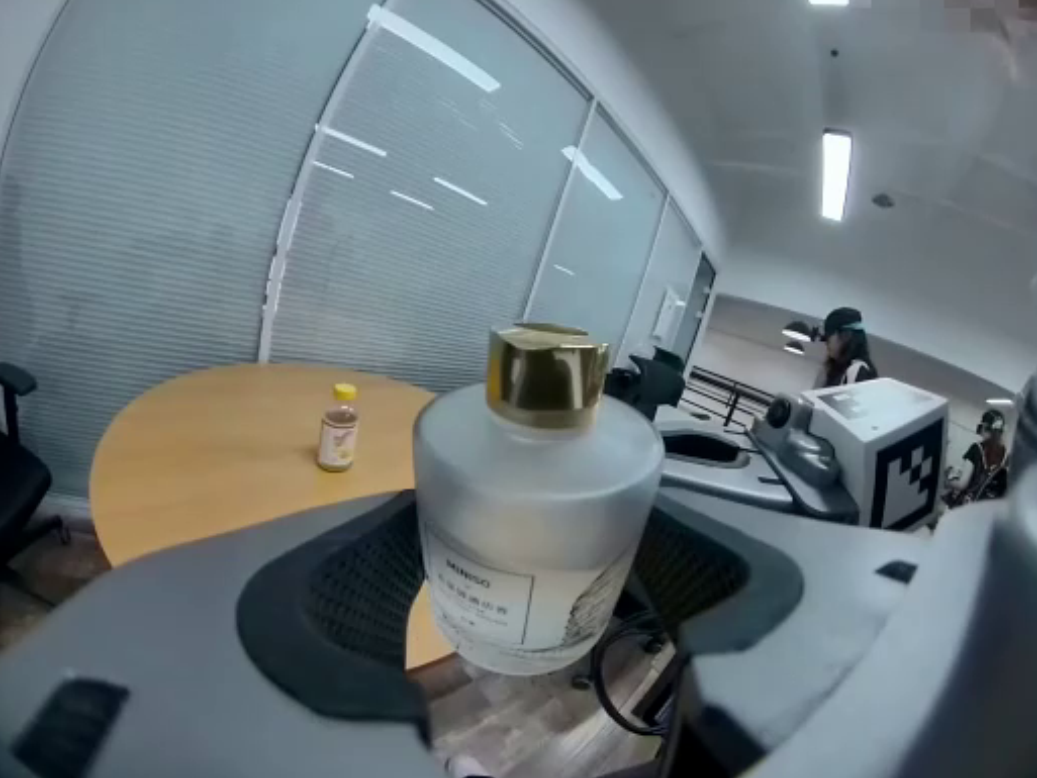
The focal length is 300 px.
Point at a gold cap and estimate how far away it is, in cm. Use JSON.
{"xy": [546, 374], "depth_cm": 6.2}
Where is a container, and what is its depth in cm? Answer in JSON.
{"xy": [538, 473], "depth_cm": 6.0}
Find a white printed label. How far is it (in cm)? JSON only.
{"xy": [488, 601], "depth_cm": 6.4}
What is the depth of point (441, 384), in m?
1.354
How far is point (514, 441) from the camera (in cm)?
6.5
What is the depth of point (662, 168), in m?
2.037
